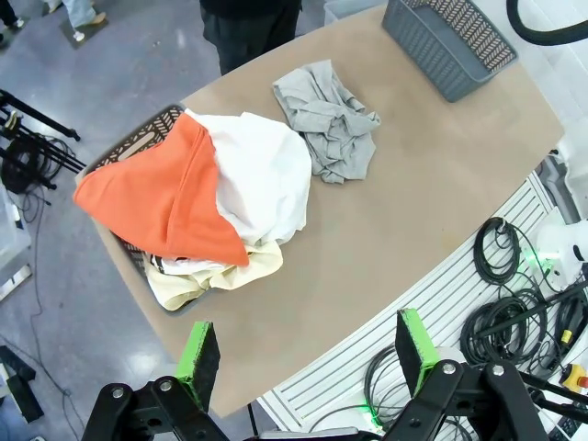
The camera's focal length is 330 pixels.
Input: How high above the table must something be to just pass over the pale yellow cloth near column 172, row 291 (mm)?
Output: 149mm.
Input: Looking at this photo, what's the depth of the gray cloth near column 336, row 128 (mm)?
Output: 628mm.
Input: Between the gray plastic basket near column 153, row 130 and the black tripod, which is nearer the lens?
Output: The gray plastic basket.
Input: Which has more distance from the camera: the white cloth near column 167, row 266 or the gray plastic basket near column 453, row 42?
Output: The gray plastic basket.
